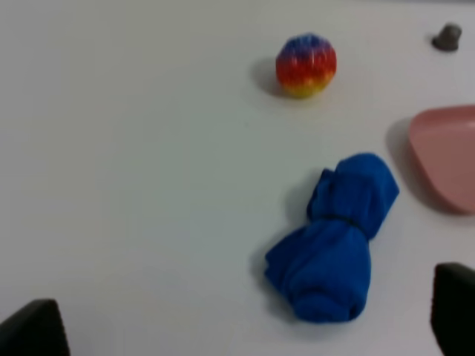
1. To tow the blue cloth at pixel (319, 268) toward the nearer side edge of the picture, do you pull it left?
no
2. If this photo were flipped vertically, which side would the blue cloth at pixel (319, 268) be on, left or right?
right
